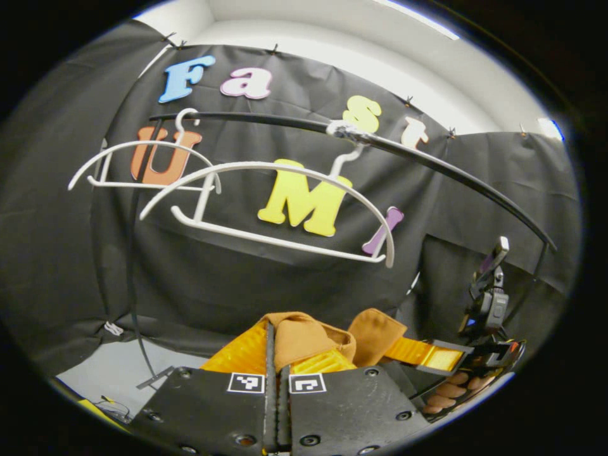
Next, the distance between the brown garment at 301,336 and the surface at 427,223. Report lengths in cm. 97.6
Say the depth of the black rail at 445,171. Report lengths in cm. 19.6
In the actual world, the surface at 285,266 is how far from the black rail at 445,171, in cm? 74.2
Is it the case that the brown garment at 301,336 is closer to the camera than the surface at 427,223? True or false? True
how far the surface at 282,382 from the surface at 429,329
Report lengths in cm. 116.5
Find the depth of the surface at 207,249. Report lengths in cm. 75.1
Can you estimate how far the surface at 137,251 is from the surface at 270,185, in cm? 68.0
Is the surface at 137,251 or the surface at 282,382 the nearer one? surface at 282,382
